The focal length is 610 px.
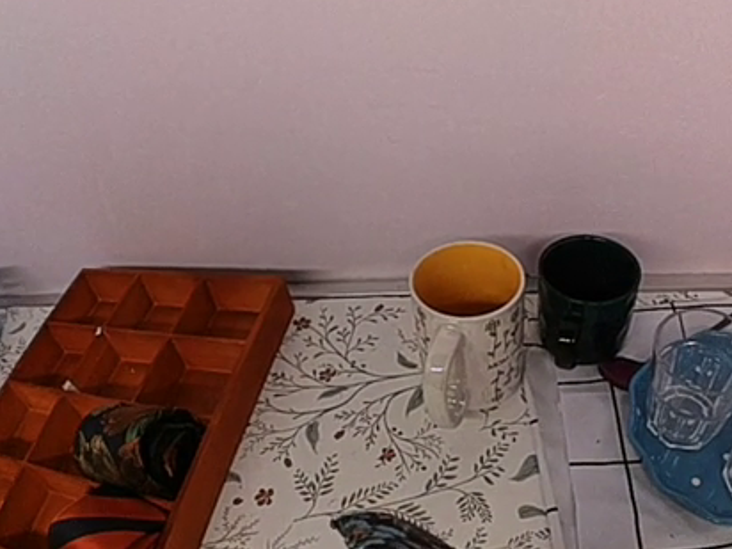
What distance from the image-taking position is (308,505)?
458 millimetres

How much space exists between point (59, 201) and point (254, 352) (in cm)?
31.6

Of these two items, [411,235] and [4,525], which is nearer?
[4,525]

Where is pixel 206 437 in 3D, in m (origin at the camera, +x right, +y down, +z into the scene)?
(-0.129, 0.129, 0.463)

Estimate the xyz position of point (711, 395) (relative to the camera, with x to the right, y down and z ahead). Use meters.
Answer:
(0.282, 0.097, 0.432)

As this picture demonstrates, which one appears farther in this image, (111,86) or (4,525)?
(111,86)

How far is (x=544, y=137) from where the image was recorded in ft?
1.700

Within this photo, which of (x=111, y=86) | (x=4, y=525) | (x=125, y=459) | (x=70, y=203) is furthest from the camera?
(x=70, y=203)

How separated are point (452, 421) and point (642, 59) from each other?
0.340 meters

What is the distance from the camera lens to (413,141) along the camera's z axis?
540 mm

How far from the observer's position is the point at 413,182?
0.569 metres

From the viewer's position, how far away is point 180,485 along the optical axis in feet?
1.426

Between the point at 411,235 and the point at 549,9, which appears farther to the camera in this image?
the point at 411,235

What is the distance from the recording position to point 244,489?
1.570 feet

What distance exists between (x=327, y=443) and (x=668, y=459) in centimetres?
28.1

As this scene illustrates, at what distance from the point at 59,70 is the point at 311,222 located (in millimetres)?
305

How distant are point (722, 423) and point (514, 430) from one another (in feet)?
0.570

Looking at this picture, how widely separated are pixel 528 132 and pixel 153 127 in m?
0.357

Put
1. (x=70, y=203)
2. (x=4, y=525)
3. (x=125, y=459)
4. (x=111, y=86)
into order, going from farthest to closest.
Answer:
(x=70, y=203)
(x=111, y=86)
(x=4, y=525)
(x=125, y=459)

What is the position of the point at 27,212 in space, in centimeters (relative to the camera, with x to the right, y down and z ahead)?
(-41.0, -7.9, 65.6)

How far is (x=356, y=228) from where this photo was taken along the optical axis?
0.613m

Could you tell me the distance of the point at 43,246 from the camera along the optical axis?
69.1 cm

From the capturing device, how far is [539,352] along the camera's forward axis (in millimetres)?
528
